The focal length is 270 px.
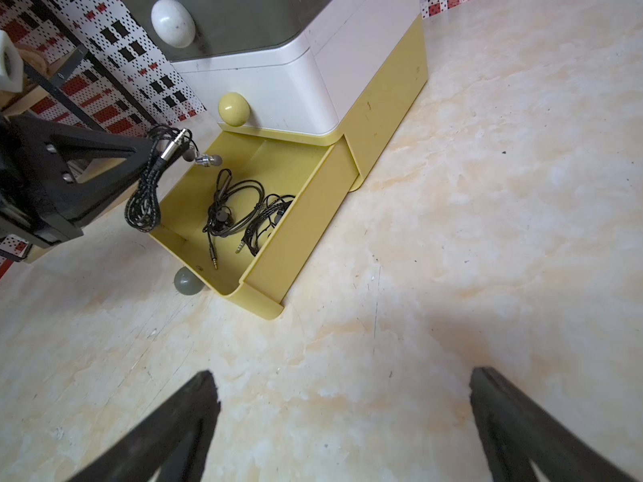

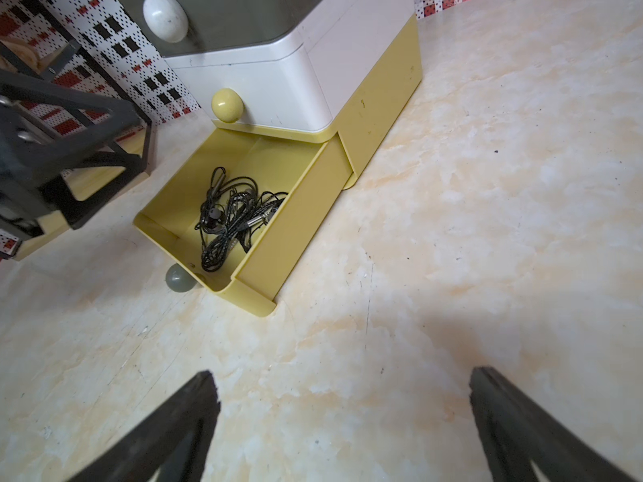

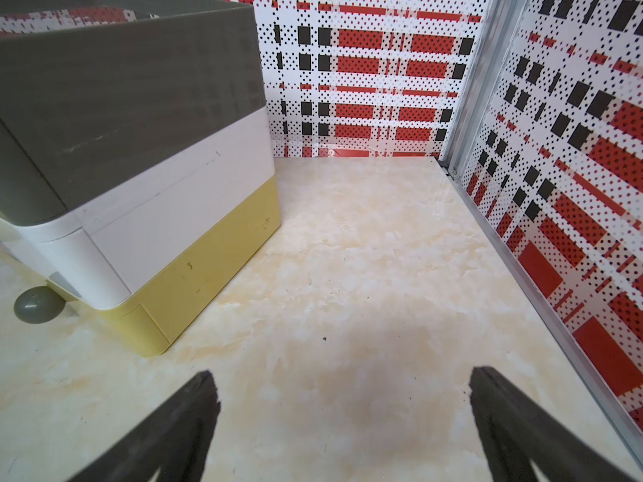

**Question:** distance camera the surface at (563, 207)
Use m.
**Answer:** Approximately 0.305 m

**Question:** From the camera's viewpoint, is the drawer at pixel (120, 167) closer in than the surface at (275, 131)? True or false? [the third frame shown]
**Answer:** True

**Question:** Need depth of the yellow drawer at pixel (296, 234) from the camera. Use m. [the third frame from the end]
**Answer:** Approximately 0.248 m

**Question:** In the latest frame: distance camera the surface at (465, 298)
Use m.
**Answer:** Approximately 0.289 m

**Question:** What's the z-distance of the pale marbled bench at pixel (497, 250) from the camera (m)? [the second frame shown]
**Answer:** Approximately 0.200 m

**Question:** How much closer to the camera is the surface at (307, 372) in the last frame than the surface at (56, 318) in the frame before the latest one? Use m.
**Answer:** 0.155 m

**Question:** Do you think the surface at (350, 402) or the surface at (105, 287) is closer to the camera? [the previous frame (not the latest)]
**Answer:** The surface at (350, 402)

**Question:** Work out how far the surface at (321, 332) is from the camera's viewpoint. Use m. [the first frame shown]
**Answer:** Approximately 0.230 m

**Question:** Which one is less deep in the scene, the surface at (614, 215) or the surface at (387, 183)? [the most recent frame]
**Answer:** The surface at (614, 215)

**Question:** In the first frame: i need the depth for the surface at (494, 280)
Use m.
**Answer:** Approximately 0.191 m

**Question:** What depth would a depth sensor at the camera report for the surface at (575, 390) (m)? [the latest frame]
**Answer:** Approximately 0.222 m

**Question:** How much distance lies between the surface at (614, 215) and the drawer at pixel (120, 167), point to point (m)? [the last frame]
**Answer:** Approximately 0.424 m

